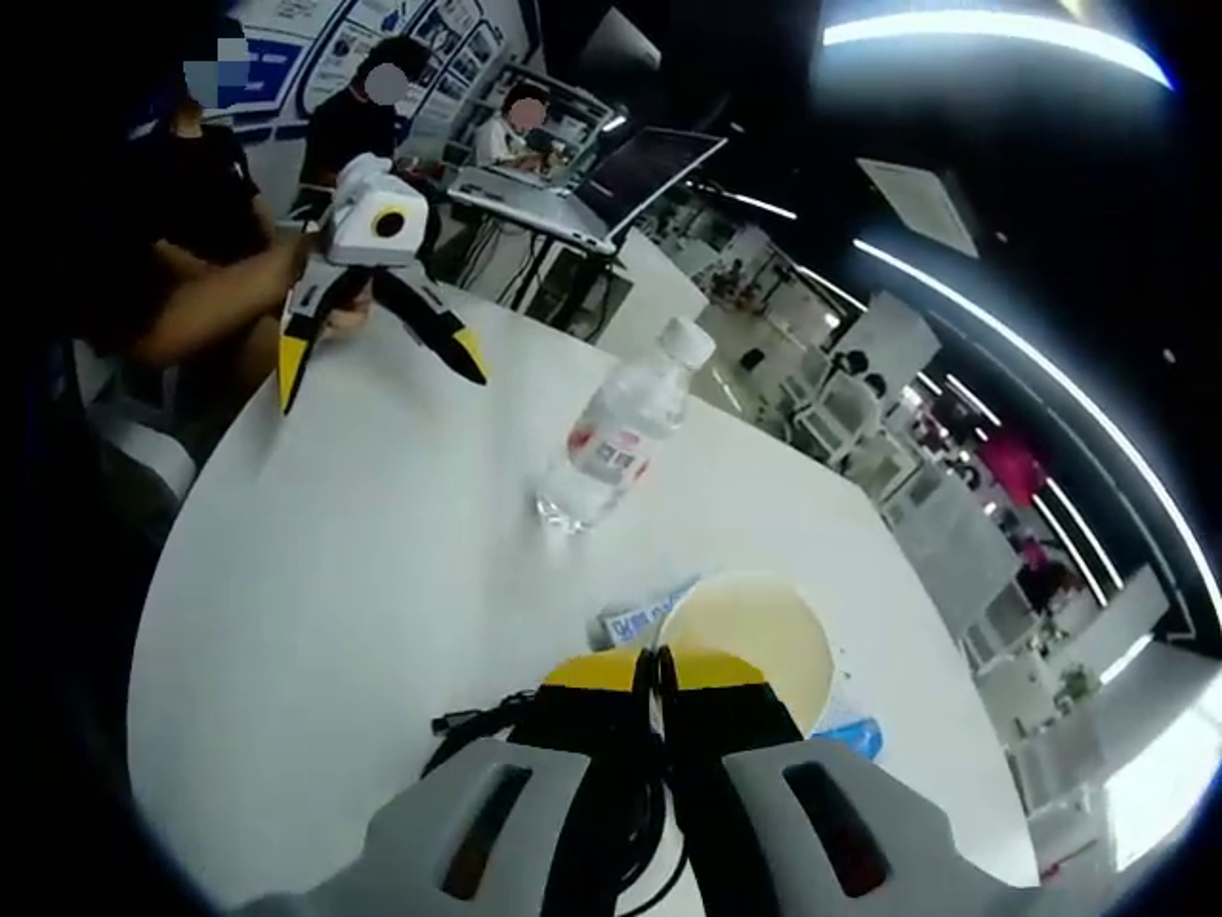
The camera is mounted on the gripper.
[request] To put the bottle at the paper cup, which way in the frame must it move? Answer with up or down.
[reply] down
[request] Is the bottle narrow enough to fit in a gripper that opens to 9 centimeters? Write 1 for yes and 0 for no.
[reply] 1
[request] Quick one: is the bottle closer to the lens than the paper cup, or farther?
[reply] farther
